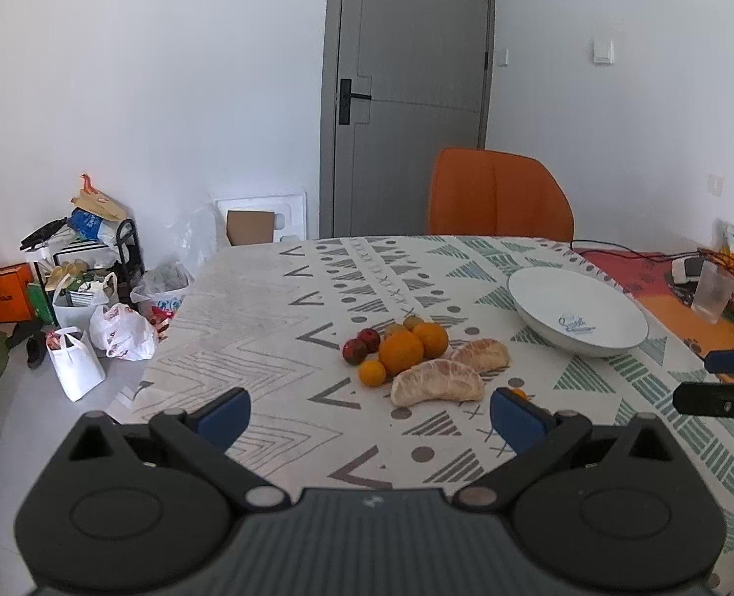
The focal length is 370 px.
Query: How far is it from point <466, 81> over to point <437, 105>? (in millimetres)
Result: 224 millimetres
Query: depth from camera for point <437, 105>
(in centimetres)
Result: 167 centimetres
